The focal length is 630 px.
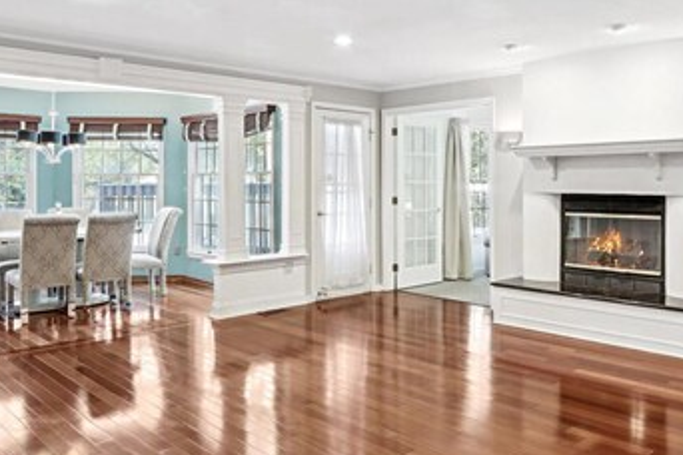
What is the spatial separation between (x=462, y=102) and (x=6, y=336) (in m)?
4.69

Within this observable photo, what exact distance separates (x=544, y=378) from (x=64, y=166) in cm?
757

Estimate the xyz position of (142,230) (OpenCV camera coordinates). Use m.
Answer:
(-2.71, 0.01, 9.59)

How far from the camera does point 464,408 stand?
3.67m

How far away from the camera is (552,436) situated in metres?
3.18

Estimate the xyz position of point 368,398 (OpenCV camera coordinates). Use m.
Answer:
(0.19, 1.04, 3.95)

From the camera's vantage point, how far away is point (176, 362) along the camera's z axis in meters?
5.03

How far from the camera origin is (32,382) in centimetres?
472

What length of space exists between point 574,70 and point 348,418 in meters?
3.54

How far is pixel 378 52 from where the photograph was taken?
5487mm

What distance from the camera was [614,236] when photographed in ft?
17.1

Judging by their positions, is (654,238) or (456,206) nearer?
(654,238)

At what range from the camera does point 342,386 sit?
4199mm

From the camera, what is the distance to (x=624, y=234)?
5.11m

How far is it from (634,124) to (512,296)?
6.07ft

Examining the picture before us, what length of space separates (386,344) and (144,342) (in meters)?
2.05

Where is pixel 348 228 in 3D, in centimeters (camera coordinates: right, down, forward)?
(12, 0, 735)

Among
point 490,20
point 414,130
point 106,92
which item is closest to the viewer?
point 490,20

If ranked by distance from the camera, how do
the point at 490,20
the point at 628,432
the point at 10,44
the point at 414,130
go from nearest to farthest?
1. the point at 628,432
2. the point at 490,20
3. the point at 10,44
4. the point at 414,130

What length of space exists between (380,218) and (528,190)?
226 centimetres

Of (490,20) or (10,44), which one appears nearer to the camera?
(490,20)

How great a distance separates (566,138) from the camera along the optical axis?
5.32m

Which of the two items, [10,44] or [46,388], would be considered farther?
[10,44]
